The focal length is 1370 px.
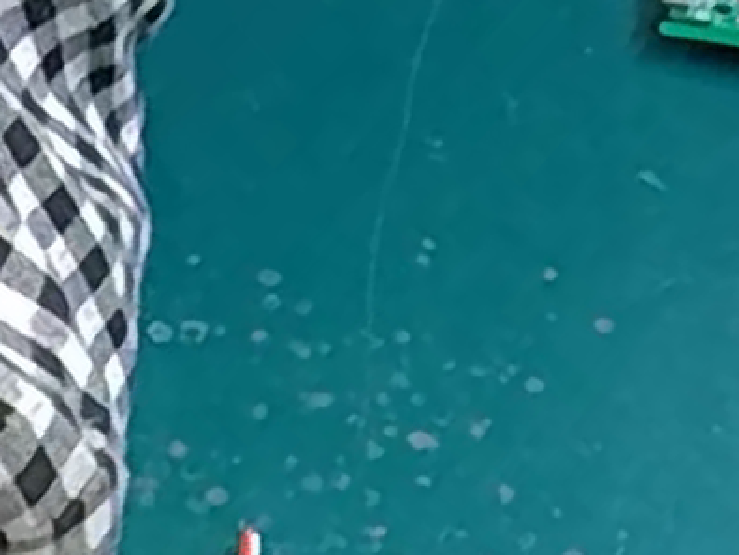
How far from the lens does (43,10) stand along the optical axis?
0.233 m

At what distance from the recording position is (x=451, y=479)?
0.239m

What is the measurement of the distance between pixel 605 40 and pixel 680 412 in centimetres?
11.5

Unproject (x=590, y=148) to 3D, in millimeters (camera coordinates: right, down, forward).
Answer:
(49, -29, 301)

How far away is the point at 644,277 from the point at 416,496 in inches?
2.86

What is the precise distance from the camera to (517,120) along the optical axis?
307 mm

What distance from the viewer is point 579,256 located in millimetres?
279

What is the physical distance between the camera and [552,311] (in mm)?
268

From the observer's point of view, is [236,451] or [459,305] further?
[459,305]

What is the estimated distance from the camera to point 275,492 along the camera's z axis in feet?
0.782

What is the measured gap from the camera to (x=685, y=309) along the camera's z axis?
0.893 feet

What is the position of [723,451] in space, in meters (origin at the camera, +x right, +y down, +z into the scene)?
(0.065, 0.032, 0.246)

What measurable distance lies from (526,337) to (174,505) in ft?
0.240

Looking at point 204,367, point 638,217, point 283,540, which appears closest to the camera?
point 283,540

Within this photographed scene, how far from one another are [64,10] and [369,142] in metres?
0.080

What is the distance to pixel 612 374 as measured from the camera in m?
0.258

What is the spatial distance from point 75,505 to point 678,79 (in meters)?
0.195

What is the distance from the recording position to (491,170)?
296 millimetres

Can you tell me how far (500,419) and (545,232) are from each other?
0.163 feet

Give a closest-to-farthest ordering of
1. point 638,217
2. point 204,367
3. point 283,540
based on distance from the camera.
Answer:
1. point 283,540
2. point 204,367
3. point 638,217

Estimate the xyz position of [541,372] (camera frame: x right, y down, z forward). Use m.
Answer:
(0.033, 0.018, 0.257)

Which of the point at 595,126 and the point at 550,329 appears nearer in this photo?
the point at 550,329

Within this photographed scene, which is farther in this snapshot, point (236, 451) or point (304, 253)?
point (304, 253)
